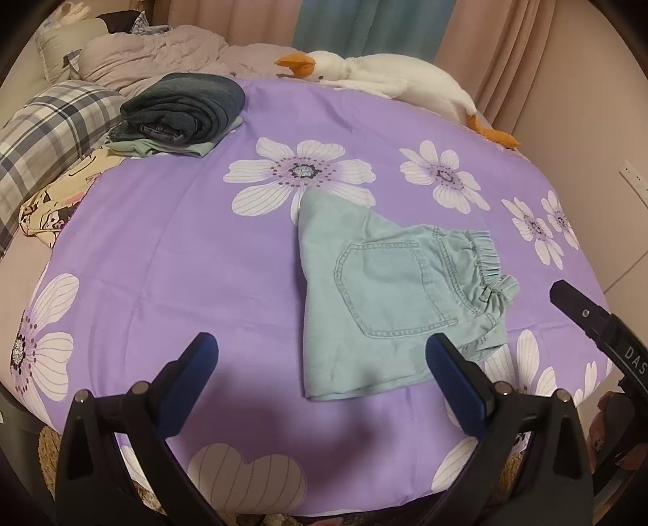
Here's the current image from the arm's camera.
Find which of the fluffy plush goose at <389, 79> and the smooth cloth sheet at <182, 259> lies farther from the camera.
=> The fluffy plush goose lies farther out.
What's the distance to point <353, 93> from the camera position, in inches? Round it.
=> 21 inches, roughly.
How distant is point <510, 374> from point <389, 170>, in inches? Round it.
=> Just about 16 inches.
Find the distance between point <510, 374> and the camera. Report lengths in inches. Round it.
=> Somewhere near 8 inches.
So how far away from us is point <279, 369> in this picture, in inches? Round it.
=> 7 inches from the camera.
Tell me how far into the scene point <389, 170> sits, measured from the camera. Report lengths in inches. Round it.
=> 17 inches from the camera.
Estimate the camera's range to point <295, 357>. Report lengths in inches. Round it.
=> 8 inches from the camera.
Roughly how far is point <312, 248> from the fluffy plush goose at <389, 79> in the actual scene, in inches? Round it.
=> It comes to 28 inches.
